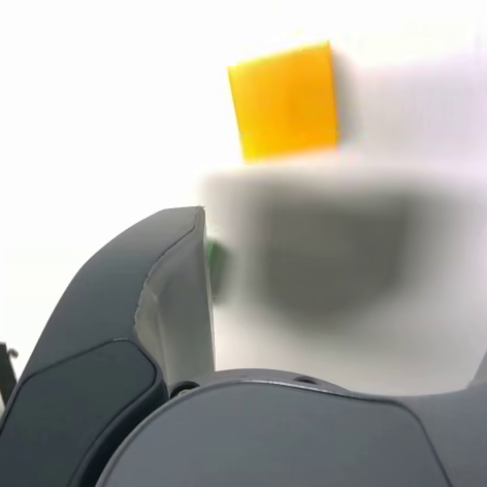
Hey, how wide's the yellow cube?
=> 3.9 centimeters
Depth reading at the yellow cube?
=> 15.9 centimeters
